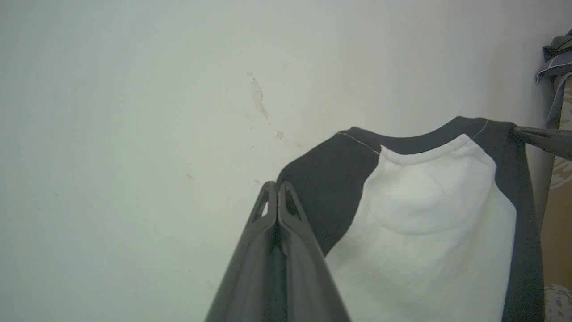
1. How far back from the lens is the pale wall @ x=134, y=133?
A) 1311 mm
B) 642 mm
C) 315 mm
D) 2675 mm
C
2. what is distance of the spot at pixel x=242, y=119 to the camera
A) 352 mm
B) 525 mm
A
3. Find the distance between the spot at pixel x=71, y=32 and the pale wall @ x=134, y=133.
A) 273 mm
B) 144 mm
B
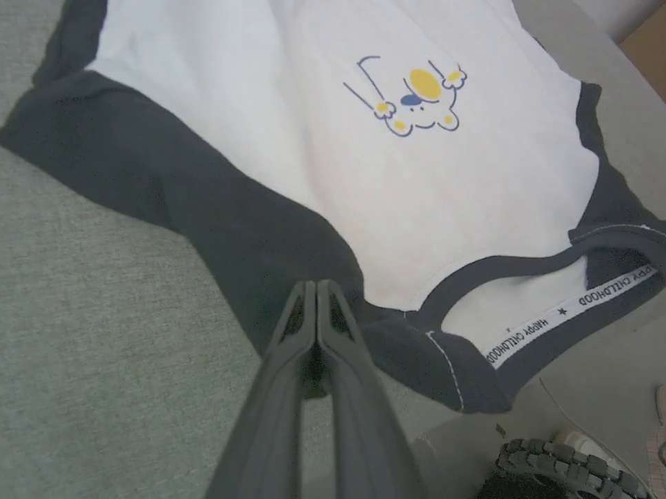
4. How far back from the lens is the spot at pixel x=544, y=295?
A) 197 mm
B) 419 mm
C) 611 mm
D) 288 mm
A
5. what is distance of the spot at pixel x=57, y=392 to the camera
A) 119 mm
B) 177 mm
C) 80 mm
A
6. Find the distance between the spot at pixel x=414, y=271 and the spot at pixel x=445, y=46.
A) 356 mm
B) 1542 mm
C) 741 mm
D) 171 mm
D
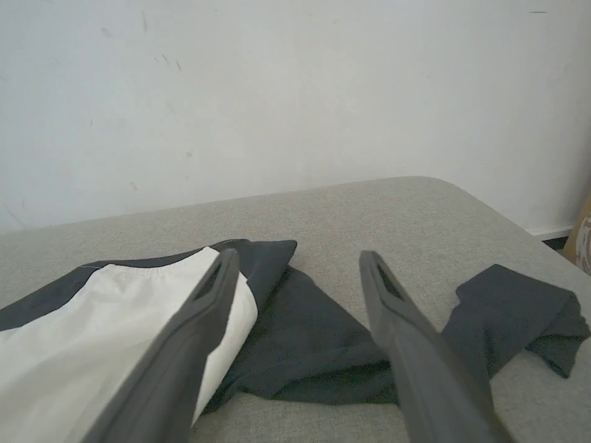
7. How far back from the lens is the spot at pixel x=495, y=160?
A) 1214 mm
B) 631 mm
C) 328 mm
B
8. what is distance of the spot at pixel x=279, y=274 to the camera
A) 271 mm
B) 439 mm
A
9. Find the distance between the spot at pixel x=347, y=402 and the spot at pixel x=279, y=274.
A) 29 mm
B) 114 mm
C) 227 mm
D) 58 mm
B
